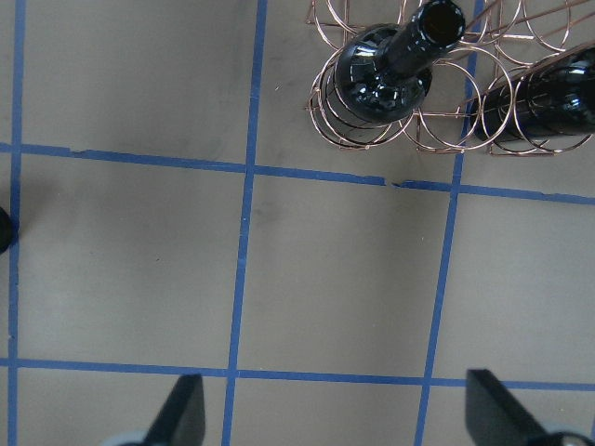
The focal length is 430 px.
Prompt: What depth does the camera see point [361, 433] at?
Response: Approximately 20.9in.

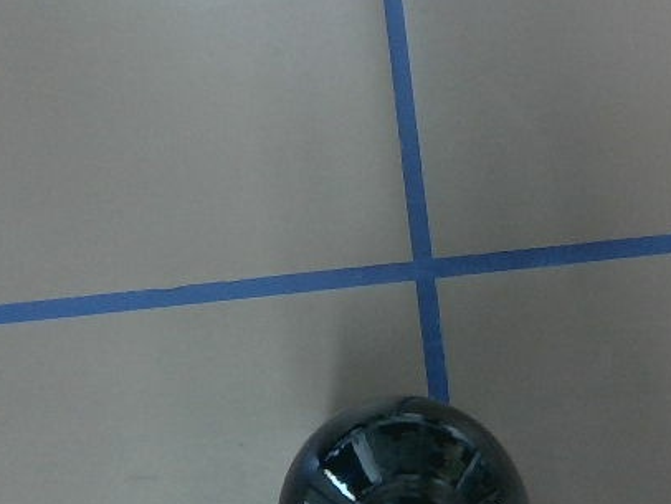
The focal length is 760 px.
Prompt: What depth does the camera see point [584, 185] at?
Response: Approximately 15.3in.

